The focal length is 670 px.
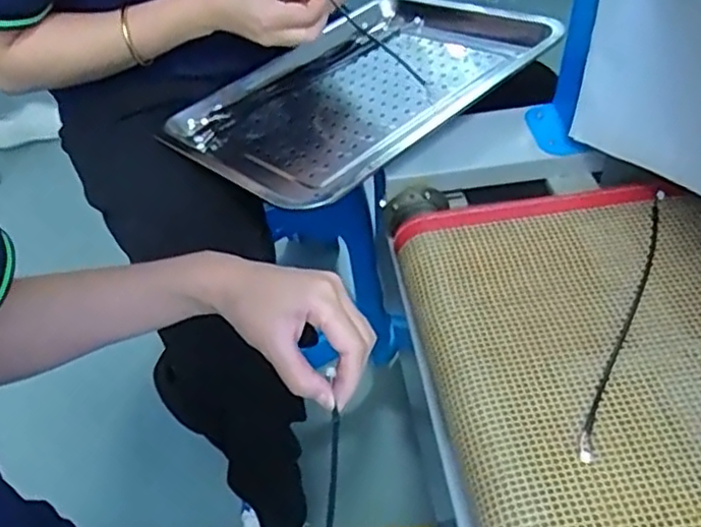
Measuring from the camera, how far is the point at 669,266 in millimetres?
563

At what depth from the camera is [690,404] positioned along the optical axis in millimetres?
469

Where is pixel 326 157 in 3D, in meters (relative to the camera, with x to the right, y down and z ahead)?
(-0.024, -0.106, 0.663)

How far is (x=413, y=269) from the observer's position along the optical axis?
1.918 ft

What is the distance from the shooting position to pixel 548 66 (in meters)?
0.874

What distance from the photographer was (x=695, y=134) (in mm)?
507

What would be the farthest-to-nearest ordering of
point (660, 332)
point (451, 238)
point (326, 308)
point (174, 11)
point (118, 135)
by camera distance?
point (118, 135), point (174, 11), point (451, 238), point (660, 332), point (326, 308)

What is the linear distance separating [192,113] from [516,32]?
374 millimetres

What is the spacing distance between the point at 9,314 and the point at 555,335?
386mm

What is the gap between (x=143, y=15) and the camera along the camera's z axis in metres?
0.685

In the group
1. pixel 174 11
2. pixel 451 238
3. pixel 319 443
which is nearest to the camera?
pixel 451 238

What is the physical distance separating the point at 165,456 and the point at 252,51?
2.169ft

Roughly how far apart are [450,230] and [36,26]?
470 mm

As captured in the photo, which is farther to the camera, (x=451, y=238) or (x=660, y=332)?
(x=451, y=238)

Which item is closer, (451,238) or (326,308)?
(326,308)

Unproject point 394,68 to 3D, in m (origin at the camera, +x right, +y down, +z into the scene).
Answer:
(0.050, -0.225, 0.774)

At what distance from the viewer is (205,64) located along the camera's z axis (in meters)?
0.784

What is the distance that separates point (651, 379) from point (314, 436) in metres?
0.675

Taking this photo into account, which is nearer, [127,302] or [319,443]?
[127,302]

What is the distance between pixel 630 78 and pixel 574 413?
275 mm

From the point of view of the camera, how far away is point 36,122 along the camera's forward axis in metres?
1.535

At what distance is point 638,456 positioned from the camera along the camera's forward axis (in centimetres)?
44.7

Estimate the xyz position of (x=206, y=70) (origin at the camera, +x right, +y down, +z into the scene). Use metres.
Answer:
(-0.171, -0.228, 0.784)
